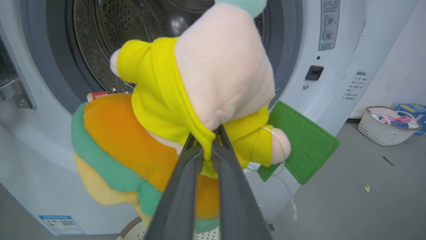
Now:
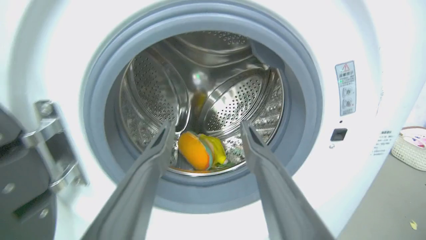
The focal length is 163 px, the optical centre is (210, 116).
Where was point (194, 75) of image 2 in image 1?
[173, 22]
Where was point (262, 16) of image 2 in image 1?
out of view
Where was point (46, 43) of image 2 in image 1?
out of view
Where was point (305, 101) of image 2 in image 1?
[285, 23]
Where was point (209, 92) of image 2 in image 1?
hidden
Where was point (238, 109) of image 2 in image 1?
hidden
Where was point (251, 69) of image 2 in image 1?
hidden
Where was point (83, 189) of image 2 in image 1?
[28, 113]
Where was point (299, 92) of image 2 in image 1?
[279, 13]
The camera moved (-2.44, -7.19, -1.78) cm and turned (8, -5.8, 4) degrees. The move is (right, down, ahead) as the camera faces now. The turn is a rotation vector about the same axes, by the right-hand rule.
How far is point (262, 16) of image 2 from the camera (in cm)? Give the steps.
Same point in image 1: out of view, so can't triangulate
Depth by eye ~ 17.3 cm
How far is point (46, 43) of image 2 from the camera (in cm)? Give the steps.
Same point in image 1: out of view, so can't triangulate
Depth by eye ~ 16.9 cm
